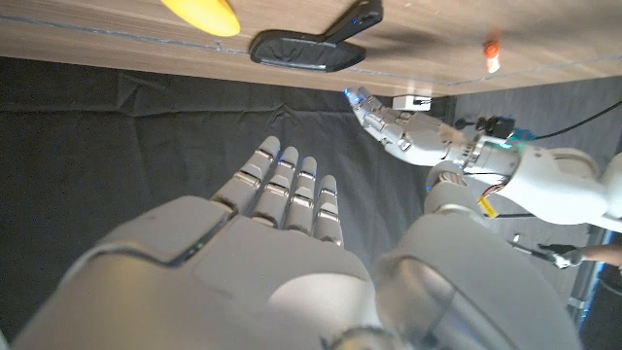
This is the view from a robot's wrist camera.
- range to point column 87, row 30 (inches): 11.8
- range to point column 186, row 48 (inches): 14.2
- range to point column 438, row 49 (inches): 14.3
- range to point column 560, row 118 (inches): 56.2
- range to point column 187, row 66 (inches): 18.9
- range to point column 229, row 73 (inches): 21.2
